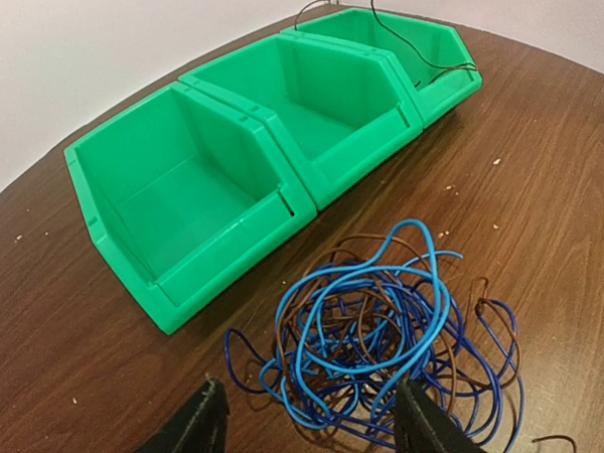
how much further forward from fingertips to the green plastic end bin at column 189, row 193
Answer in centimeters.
20.6 centimeters.
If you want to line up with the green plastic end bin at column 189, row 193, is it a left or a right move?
Left.
